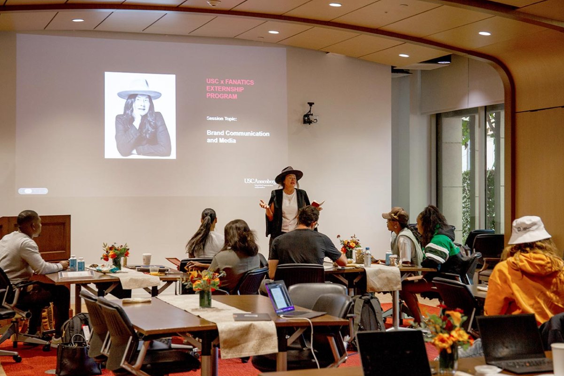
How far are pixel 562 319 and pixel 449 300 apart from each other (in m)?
1.88

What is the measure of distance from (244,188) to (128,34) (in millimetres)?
2658

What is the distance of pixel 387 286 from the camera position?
6.79 m

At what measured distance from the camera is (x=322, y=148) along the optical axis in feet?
33.9

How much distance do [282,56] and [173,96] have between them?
176 centimetres

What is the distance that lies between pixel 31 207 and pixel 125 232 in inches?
49.6

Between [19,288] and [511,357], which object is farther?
[19,288]

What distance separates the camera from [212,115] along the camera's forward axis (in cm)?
960

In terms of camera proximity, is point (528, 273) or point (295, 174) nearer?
point (528, 273)

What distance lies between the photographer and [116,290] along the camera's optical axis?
6.99 m

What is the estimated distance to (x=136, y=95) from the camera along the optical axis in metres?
9.21

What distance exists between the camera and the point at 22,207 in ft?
28.5

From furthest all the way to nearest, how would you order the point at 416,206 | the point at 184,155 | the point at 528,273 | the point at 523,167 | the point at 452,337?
the point at 416,206 > the point at 184,155 > the point at 523,167 > the point at 528,273 > the point at 452,337

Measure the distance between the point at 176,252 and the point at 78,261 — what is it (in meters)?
2.92

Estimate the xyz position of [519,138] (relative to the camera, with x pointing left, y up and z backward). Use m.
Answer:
(-2.76, 0.57, -7.86)

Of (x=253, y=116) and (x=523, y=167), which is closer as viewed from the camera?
(x=523, y=167)

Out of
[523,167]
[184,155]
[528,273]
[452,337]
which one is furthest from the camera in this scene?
[184,155]

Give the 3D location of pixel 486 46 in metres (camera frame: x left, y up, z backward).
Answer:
(-2.29, 1.59, -7.61)

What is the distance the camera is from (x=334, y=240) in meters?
10.4

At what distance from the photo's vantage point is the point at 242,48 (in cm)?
977

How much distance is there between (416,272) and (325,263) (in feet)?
3.30

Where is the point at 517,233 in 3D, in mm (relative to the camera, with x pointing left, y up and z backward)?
(-1369, -264, -3941)

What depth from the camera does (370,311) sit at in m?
6.42
